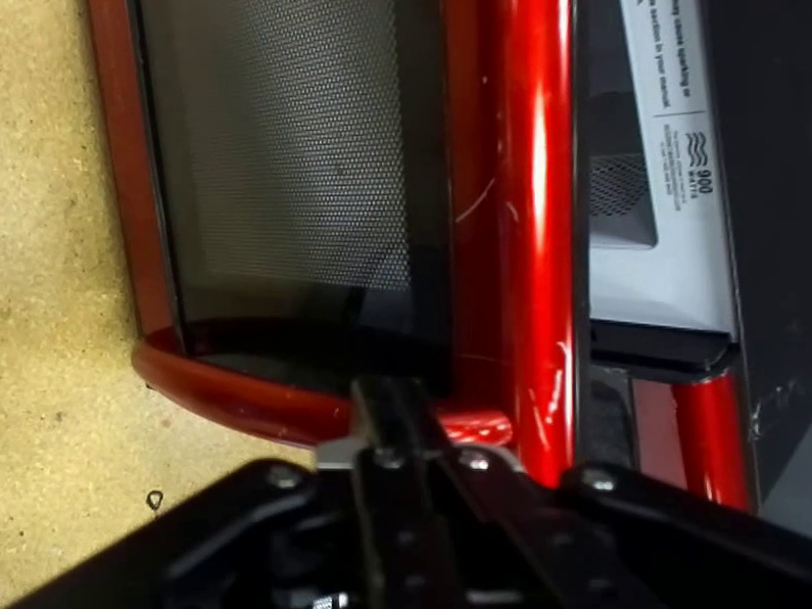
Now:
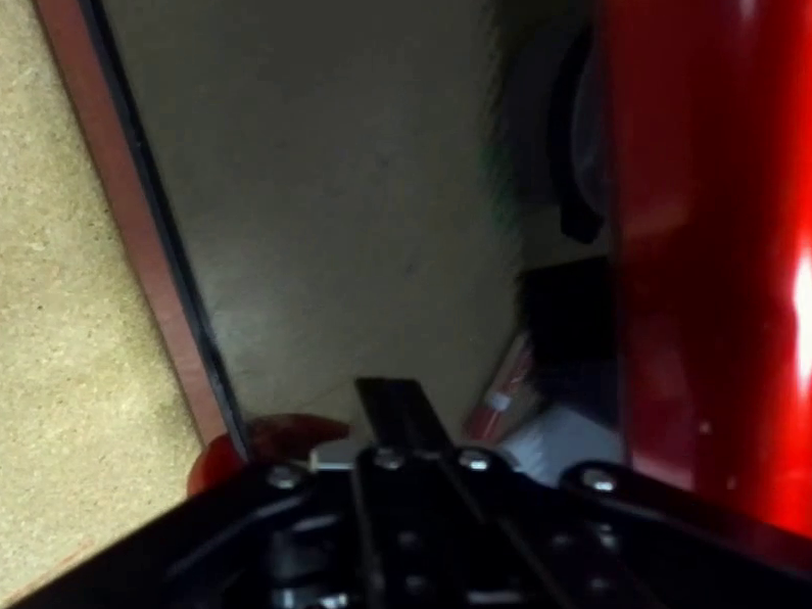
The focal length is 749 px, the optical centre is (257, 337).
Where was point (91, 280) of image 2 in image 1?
hidden
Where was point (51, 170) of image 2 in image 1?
hidden
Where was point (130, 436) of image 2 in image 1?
hidden
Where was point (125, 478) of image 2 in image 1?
hidden
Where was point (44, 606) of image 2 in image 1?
on the gripper
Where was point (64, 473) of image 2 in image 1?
hidden
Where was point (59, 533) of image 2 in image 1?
hidden
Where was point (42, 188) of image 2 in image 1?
hidden
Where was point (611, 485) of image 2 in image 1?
on the gripper
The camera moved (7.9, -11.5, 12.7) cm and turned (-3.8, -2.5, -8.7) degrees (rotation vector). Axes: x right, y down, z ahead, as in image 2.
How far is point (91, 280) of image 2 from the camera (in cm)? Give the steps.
Same point in image 1: hidden, so can't triangulate
Estimated depth: about 35.4 cm
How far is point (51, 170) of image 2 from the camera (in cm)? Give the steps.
Same point in image 1: hidden, so can't triangulate
Estimated depth: about 32.9 cm
